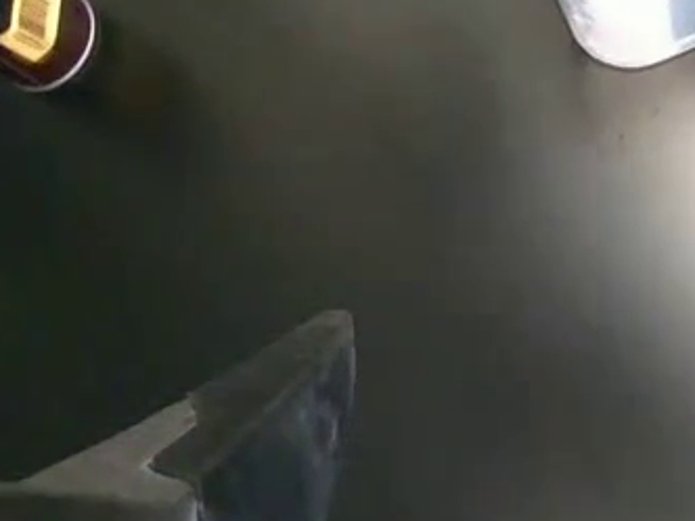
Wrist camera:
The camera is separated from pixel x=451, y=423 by 24.8cm.
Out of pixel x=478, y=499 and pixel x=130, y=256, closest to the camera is pixel x=478, y=499.
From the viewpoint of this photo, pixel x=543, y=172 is 24.6cm away.
